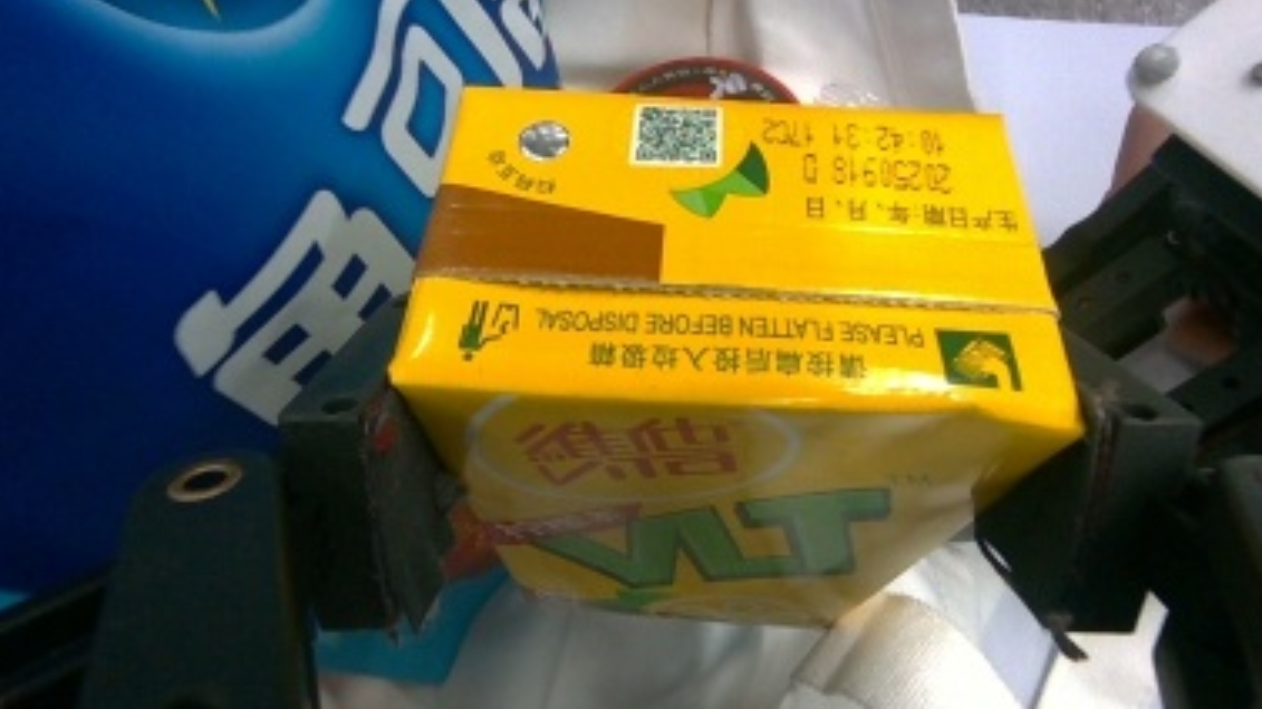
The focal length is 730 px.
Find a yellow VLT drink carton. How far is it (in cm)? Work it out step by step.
Position in the image: (728, 392)
Edges: (401, 340), (1073, 380)
Size in pixels = √((1073 - 401)² + (380 - 340)²) = 673 px
Real size ≈ 6.7 cm
Depth = focal length × real size / size in pixels = 730 × 6.7 / 673 = 7.3 cm
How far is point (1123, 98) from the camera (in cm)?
29.0
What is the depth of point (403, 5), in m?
0.122
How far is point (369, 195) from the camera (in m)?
0.108
